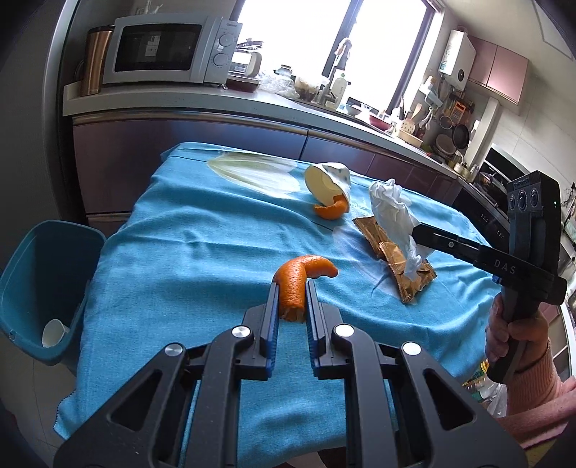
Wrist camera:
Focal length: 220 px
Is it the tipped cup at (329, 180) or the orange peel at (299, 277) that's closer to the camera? orange peel
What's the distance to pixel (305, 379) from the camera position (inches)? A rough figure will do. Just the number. 5
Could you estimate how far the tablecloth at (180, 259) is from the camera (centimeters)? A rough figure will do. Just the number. 18
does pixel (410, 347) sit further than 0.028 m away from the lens Yes
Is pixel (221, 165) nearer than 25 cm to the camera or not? No
